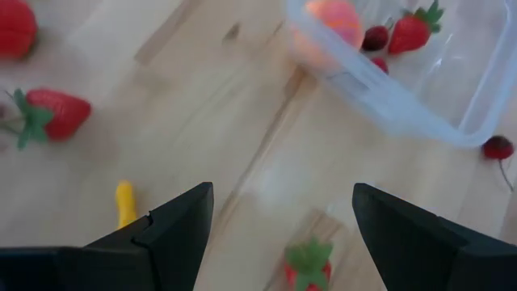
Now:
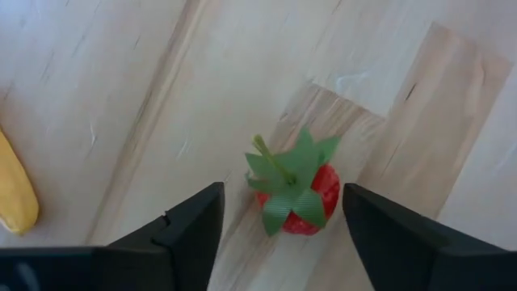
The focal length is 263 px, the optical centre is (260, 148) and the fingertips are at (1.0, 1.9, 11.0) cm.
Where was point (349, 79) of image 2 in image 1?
[334, 207]
